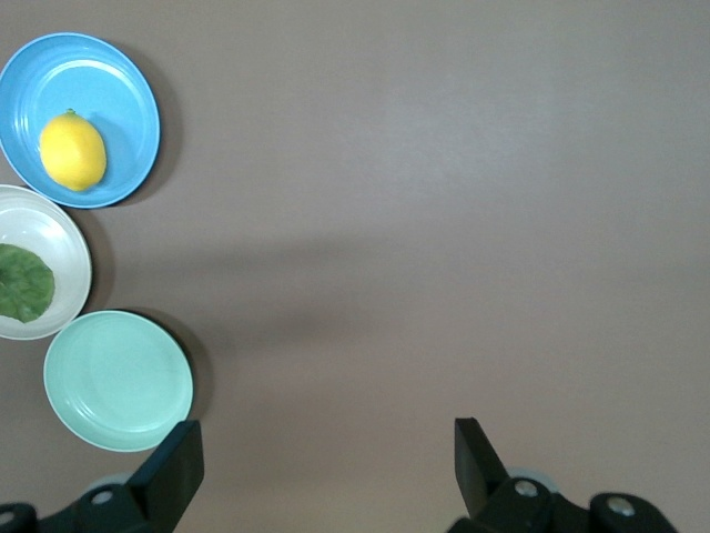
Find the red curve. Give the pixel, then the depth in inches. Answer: I don't see a red curve.
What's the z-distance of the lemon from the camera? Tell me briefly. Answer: Roughly 18.6in from the viewpoint.
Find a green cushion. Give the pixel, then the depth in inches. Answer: I don't see a green cushion.
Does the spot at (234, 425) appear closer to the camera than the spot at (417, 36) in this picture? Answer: Nope
